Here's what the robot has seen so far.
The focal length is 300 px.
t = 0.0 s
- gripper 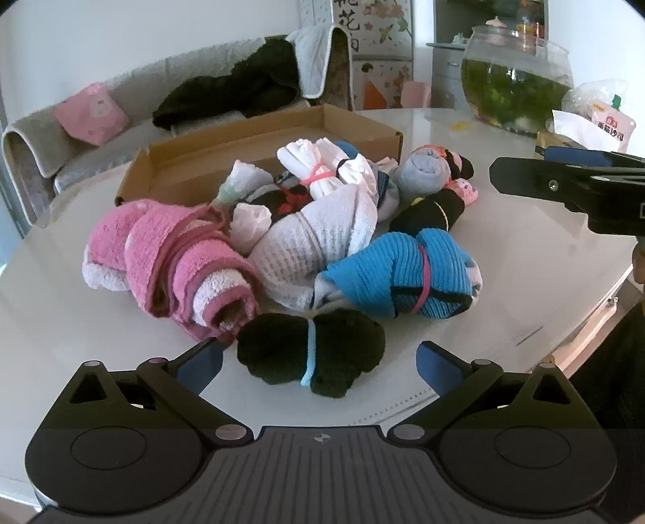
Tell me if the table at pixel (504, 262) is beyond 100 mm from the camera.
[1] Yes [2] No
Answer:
[1]
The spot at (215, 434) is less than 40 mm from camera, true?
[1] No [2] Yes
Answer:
[1]
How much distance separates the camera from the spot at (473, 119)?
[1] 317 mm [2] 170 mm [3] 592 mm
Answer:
[3]
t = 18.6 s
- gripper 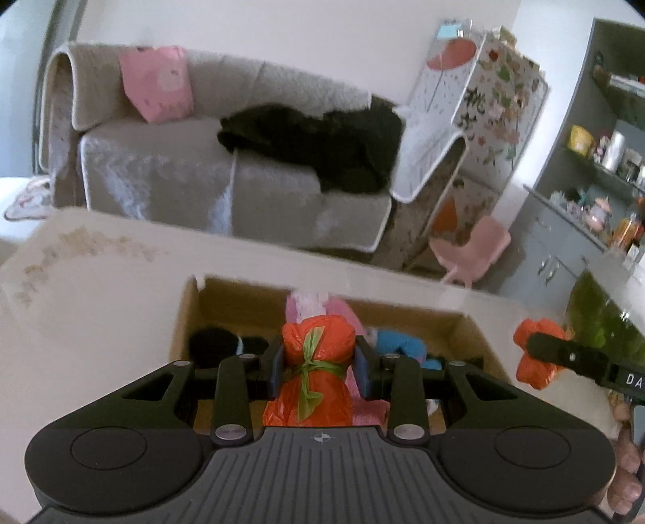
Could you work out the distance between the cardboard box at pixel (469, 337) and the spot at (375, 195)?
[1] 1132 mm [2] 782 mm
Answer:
[2]
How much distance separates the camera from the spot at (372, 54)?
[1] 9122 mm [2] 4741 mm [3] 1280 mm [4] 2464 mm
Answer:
[3]
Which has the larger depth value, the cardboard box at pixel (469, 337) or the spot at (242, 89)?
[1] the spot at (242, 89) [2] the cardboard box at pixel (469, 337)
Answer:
[1]
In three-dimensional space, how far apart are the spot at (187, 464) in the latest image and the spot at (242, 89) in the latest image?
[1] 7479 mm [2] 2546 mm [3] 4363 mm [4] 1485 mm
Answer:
[4]
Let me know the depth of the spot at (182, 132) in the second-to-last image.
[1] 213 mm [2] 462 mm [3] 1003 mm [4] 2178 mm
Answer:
[3]
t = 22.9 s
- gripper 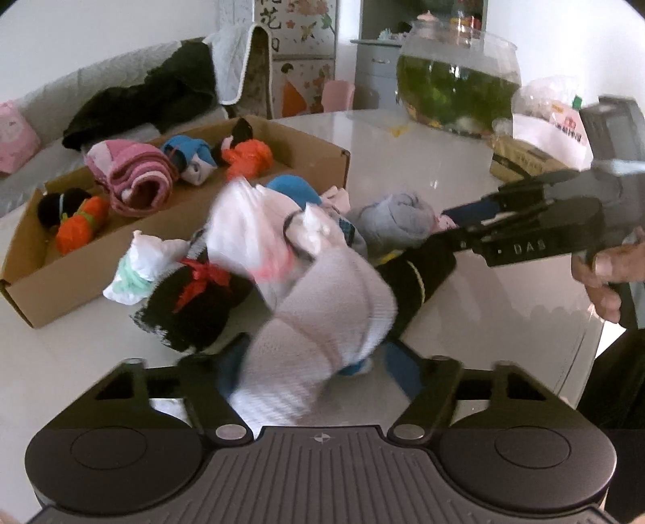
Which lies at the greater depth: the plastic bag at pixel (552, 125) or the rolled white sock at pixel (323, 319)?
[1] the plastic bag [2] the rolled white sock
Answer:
[1]
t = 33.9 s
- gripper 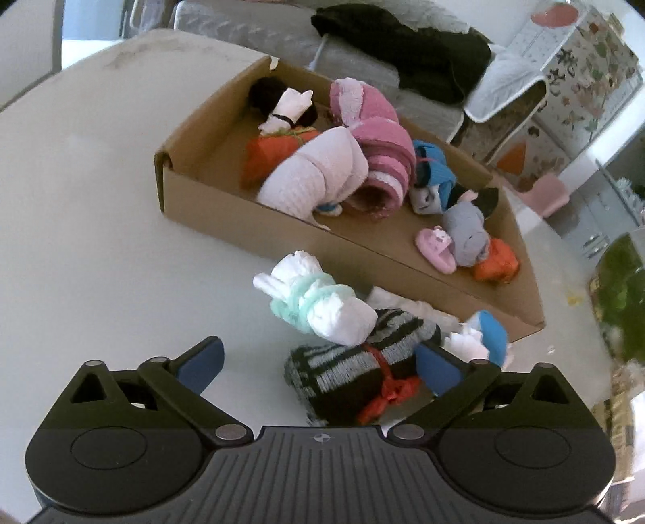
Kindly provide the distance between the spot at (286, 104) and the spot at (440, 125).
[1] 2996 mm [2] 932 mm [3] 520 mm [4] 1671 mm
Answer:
[2]
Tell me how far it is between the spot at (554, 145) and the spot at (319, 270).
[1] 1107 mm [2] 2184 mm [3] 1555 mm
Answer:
[3]
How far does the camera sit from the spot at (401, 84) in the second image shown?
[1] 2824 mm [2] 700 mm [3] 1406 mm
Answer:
[3]
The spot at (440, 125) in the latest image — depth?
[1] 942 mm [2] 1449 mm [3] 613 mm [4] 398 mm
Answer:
[1]
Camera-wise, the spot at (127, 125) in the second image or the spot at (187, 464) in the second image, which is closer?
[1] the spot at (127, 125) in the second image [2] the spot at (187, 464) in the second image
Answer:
[2]
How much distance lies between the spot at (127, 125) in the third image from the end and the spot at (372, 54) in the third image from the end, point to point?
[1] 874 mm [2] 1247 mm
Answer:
[2]
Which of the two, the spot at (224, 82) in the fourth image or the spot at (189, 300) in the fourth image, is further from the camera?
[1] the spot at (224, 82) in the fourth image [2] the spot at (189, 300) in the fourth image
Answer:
[1]
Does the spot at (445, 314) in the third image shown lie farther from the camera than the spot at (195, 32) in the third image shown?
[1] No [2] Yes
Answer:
[1]
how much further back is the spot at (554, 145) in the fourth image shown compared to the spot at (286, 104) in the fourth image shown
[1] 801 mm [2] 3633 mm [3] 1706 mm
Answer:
[1]
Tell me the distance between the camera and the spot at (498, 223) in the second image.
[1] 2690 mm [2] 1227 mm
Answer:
[2]
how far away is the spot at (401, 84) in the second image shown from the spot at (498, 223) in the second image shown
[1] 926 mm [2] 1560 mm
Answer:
[1]
